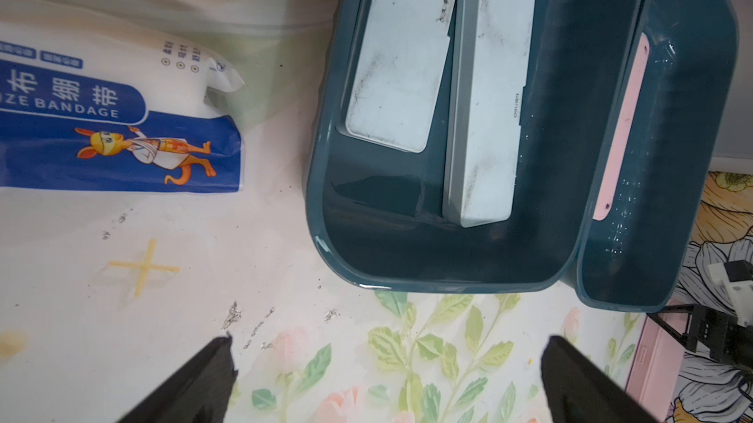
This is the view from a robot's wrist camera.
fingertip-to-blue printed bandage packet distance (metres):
0.158
